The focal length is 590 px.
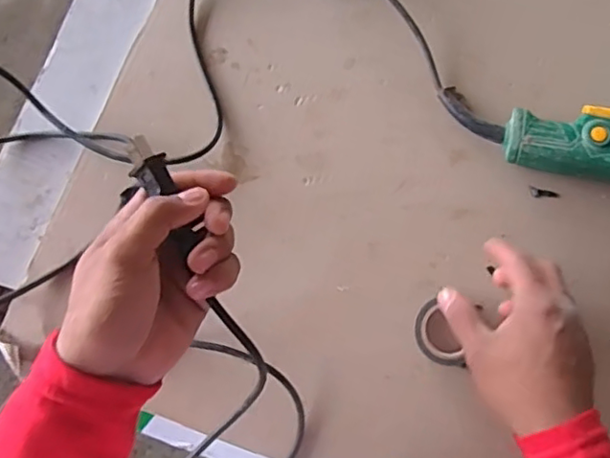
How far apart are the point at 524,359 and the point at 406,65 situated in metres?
0.27

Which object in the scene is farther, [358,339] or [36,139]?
[36,139]

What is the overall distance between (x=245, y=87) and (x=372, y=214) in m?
0.16

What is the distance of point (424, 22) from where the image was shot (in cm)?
50.9

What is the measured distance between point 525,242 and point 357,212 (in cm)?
14.4

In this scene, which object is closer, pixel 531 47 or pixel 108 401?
pixel 108 401

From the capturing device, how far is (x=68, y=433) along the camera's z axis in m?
0.32

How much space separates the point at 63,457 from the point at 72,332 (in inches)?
2.45

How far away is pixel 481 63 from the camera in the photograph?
503 mm

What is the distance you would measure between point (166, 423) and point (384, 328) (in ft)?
0.63

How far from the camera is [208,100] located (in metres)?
0.53

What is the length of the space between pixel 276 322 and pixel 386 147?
0.18 m

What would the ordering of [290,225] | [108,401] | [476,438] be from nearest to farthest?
[108,401]
[476,438]
[290,225]

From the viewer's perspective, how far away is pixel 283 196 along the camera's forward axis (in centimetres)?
52.1

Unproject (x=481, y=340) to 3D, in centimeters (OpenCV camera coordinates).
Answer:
(12.1, 7.5, 39.8)

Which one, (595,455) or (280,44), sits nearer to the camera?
(595,455)

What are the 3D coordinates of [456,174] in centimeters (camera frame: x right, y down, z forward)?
(13.2, -4.7, 49.6)

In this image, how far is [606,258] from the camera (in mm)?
470

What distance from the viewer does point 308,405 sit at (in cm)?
49.3

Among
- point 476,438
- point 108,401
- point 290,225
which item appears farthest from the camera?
point 290,225

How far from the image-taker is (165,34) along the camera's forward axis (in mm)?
549

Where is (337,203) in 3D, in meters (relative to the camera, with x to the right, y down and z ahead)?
(0.030, -0.023, 0.511)

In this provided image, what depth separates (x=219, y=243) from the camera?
360 mm
